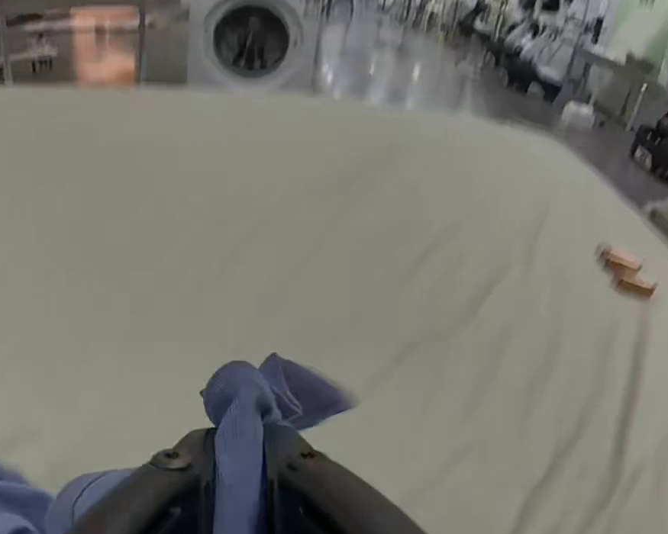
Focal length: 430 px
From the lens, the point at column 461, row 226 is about 0.552m away.
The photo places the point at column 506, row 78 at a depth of 4.306m.
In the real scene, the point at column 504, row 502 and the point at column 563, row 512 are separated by 0.054m, point to point.
